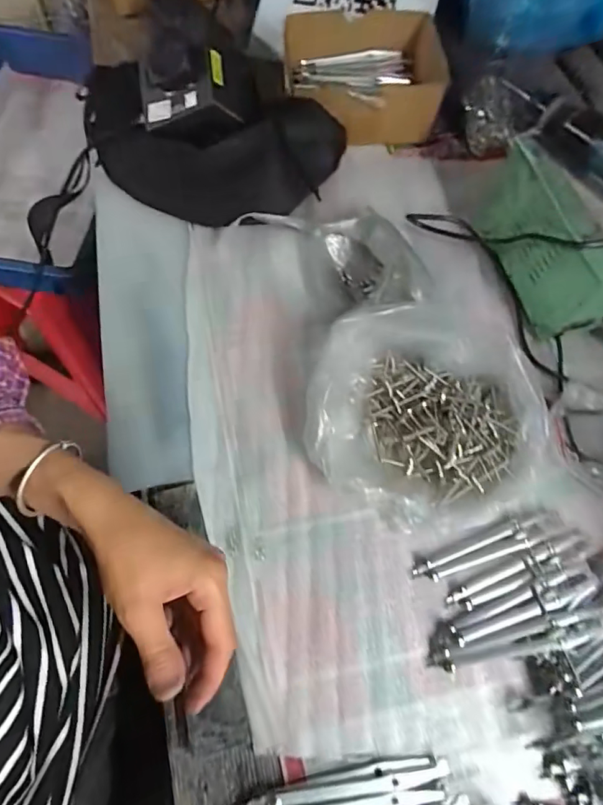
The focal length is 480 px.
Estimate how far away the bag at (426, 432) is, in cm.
38.3
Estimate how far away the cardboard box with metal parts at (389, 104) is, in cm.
53.8
